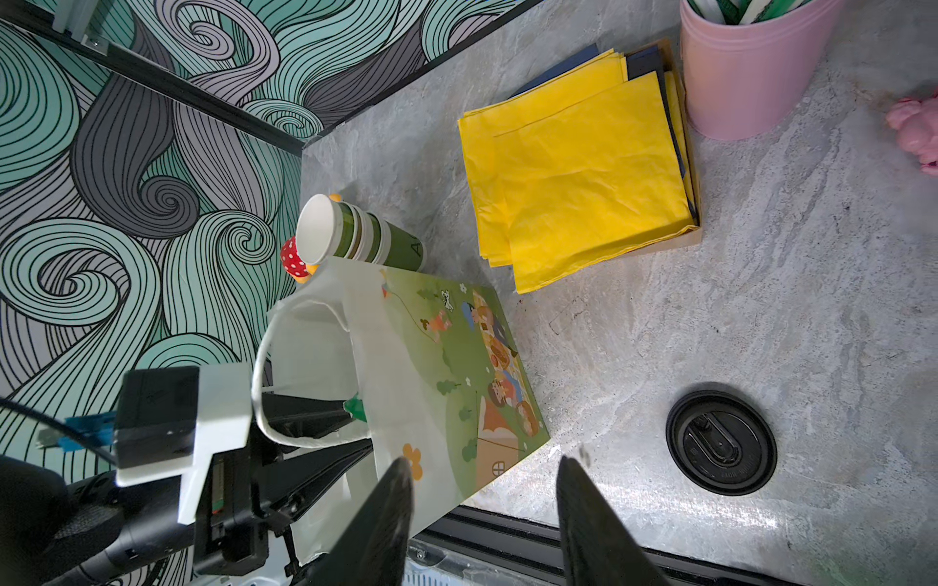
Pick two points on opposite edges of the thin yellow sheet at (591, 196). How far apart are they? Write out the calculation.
True size ≈ 17.9 cm
Opposite edges: (559, 112), (614, 256)
Size in the image = √((614 - 559)² + (256 - 112)²) = 154 px
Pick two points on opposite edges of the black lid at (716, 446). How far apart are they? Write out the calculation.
True size ≈ 8.7 cm
Opposite edges: (687, 476), (754, 410)
Size in the image = √((754 - 687)² + (476 - 410)²) = 94 px
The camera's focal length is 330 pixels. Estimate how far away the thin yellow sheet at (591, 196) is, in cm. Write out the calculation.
Depth = focal length · true size / size in the image = 330 · 17.9 / 154 = 38.4 cm
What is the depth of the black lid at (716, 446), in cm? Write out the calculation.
Depth = focal length · true size / size in the image = 330 · 8.7 / 94 = 30.5 cm
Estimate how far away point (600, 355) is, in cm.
40.9
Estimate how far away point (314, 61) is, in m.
0.65
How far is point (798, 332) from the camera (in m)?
0.32
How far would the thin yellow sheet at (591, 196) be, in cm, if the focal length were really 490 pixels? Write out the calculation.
Depth = focal length · true size / size in the image = 490 · 17.9 / 154 = 57.0 cm
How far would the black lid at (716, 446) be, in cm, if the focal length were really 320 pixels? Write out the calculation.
Depth = focal length · true size / size in the image = 320 · 8.7 / 94 = 29.6 cm
